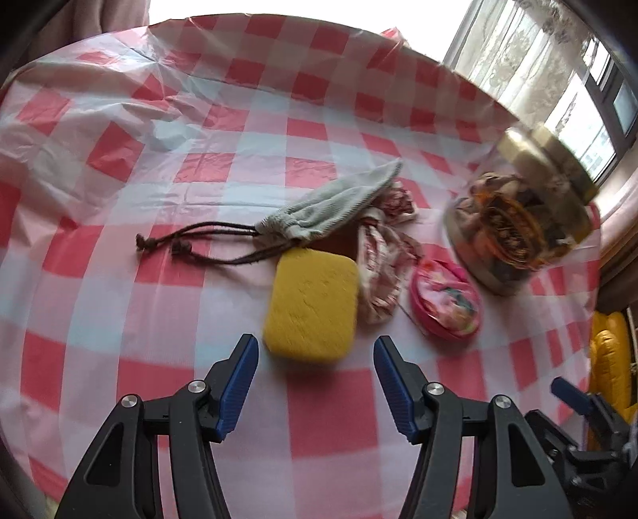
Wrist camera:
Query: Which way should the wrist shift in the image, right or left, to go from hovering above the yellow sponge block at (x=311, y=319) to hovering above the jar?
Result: right
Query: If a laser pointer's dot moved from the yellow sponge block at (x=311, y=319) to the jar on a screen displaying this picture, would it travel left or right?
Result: right
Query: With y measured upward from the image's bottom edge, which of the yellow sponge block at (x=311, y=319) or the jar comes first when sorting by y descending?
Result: the jar
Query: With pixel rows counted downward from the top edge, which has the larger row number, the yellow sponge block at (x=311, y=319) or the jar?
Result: the yellow sponge block
